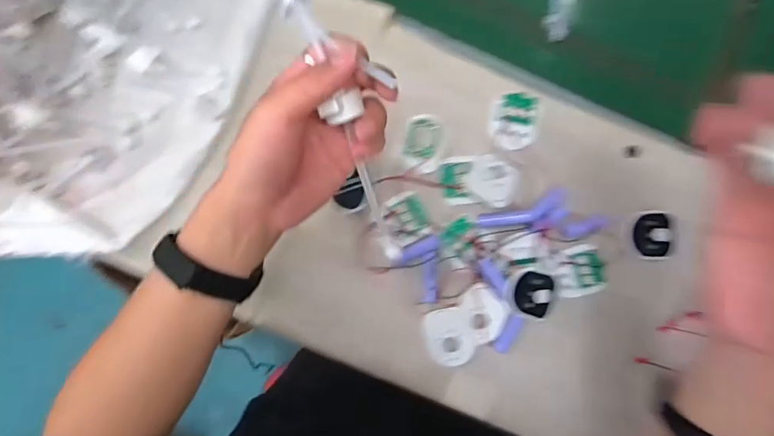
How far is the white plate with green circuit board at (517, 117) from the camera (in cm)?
47.6
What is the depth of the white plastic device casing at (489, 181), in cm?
46.8
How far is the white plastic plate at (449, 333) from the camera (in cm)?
45.9
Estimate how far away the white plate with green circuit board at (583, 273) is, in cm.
46.9
